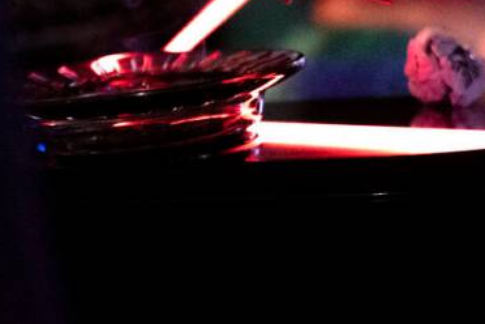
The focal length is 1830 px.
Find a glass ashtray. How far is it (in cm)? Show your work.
Position in the image: (153, 102)
Edge pixels: (28, 115), (301, 65)
Apparent size = √((301 - 28)² + (115 - 65)²) = 278 px
Physical size ≈ 10.1 cm
Depth = focal length × physical size / apparent size = 1830 × 10.1 / 278 = 66.5 cm
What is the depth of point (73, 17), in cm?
80.6
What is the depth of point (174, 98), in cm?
65.8
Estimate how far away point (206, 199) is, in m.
0.614
